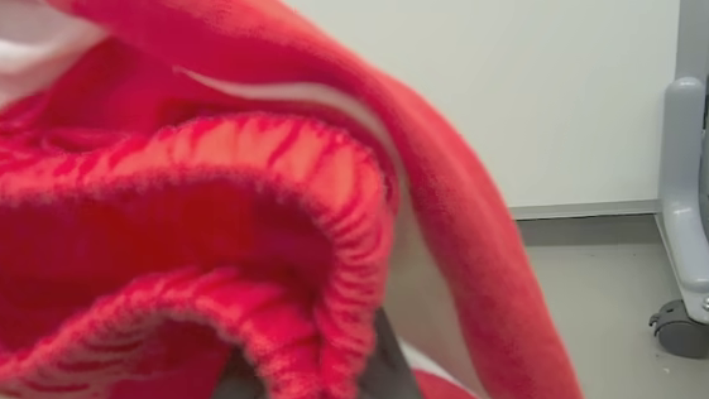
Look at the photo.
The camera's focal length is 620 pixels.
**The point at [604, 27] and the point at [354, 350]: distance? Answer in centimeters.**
Estimated: 71.0 cm.

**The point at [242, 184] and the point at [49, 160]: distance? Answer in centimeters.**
Estimated: 2.7 cm.

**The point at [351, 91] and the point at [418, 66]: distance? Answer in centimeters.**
Estimated: 70.0 cm.

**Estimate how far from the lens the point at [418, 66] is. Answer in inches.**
I'd estimate 29.9 in.

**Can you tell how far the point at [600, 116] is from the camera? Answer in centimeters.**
I'd estimate 75.2 cm.

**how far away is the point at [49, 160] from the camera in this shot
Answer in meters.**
0.078 m or so.

